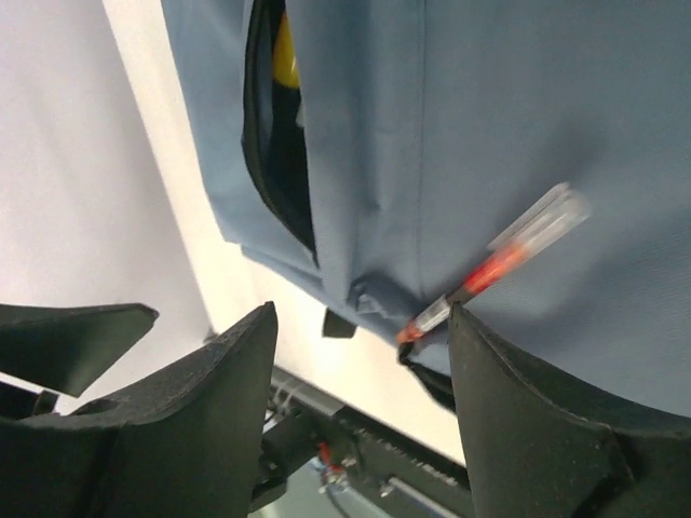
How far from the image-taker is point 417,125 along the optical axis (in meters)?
0.201

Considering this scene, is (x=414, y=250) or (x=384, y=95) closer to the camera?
(x=384, y=95)

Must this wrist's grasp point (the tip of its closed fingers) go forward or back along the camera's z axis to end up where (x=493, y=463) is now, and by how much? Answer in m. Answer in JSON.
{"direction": "back", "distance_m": 0.055}

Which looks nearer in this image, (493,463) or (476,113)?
(493,463)

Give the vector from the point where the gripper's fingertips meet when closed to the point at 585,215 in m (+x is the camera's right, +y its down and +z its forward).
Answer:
(0.078, -0.032, 0.007)

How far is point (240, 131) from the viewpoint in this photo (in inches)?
9.78

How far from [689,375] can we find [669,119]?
3.28 inches

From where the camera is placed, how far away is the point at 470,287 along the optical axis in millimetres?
208

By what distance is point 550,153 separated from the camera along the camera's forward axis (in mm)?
161

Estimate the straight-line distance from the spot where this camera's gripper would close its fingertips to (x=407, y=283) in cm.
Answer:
10.2

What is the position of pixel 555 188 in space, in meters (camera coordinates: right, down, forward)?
(0.075, -0.025, 0.163)

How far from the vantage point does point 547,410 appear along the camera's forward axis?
0.068 metres

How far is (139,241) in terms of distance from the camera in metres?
0.741

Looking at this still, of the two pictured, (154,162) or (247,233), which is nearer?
(247,233)

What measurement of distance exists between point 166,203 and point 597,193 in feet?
2.333

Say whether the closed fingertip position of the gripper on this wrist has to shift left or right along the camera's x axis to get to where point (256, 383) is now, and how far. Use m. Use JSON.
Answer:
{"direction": "left", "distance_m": 0.028}

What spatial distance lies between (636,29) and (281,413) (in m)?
0.616

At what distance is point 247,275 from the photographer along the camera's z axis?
1.964 ft

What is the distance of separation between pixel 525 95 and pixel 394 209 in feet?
0.283

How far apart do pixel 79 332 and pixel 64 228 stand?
0.532 m

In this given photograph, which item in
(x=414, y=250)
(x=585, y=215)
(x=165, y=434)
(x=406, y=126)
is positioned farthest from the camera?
(x=414, y=250)

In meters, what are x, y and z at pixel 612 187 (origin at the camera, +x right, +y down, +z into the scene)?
(0.088, -0.024, 0.148)

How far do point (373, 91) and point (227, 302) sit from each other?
539 mm

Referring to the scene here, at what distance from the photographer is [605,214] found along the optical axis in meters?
0.152

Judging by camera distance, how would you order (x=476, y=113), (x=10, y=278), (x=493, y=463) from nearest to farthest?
(x=493, y=463)
(x=476, y=113)
(x=10, y=278)

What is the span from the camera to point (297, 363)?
590 mm

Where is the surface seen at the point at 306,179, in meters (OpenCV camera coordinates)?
(-0.019, -0.038, 0.226)
